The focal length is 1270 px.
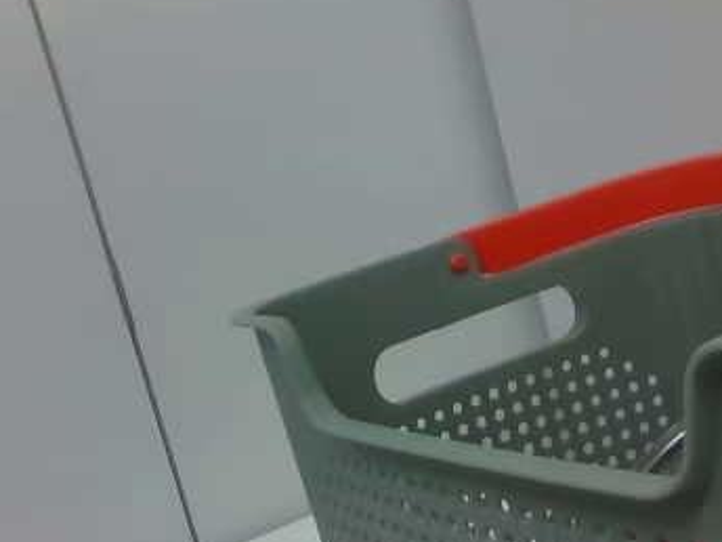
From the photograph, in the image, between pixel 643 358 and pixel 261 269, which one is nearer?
pixel 643 358

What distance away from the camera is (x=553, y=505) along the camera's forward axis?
342mm

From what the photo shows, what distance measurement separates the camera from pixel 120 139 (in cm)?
84.0

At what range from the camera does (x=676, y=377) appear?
2.042 feet

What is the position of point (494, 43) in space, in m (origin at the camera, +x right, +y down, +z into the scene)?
(0.091, -0.156, 0.892)

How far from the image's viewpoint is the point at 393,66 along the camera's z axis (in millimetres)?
911

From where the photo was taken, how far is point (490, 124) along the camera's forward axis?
0.94 metres

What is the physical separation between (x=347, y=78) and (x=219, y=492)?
303 mm

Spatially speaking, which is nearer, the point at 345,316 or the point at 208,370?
the point at 345,316

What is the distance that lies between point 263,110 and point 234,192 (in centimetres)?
6.0

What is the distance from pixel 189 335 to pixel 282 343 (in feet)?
1.36

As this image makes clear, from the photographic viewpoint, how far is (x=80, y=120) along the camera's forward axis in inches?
32.64

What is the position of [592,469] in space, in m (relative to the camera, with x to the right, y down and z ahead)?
(0.059, 0.051, 0.326)

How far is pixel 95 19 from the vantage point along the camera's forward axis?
2.721ft

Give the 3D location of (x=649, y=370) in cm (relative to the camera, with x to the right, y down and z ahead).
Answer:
(13.8, 4.8, 61.9)

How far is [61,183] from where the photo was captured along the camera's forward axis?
82.6 centimetres

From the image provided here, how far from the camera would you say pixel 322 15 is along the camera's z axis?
0.89 metres

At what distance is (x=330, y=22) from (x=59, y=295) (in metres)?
0.27

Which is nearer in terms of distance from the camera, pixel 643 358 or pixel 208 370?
pixel 643 358

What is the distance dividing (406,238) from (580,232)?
12.57 inches

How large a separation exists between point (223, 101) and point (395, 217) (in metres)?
0.15
